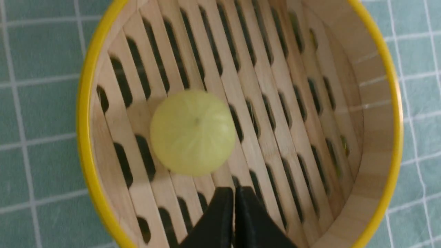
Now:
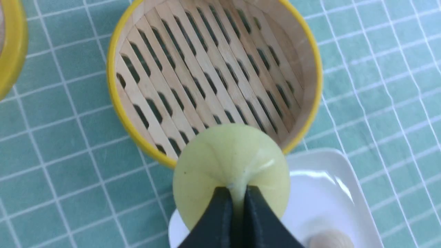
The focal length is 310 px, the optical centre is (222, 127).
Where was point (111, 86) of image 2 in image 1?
[81, 115]
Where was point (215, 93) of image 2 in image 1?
[240, 140]
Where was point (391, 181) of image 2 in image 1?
out of view
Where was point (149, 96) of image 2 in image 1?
[141, 133]
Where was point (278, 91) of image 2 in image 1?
[328, 150]
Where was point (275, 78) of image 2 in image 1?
[326, 128]
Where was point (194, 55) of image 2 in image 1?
[219, 73]
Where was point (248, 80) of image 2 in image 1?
[289, 125]
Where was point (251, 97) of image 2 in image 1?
[289, 153]
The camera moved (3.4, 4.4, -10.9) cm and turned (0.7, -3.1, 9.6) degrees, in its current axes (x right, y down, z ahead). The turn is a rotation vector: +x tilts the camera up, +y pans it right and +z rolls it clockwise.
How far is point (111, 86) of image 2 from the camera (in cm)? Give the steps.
Match in image 1: (81, 115)
Lens distortion: small
Corrected for the turn = (81, 115) rotated by (-0.7, 3.1, -9.6) degrees = (101, 141)
Shift in y = 141 - 86 = 55 px
Pixels from centre = 141 - 127 = 14 px
Depth = (focal length * move down - pixels from centre * move ahead) / shift = (310 * 4.4 - 14 * (-10.9)) / 55 = (1364 - (-152.6)) / 55 = 1516.6 / 55 = 27.6 cm
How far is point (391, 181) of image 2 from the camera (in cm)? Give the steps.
Match in image 1: out of view, so can't triangulate
Depth by eye ~ 41.3 cm
